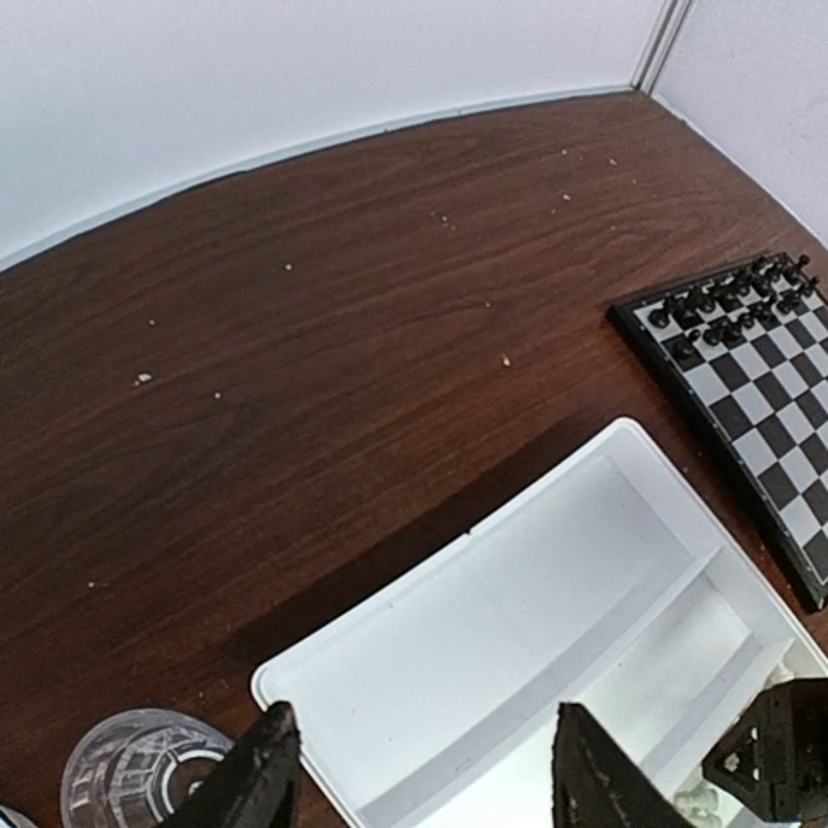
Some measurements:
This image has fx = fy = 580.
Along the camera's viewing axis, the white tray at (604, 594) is 33 centimetres out.
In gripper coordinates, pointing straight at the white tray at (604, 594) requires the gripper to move down.
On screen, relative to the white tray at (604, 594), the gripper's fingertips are lower.
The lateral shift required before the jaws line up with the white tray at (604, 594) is 11 centimetres right.
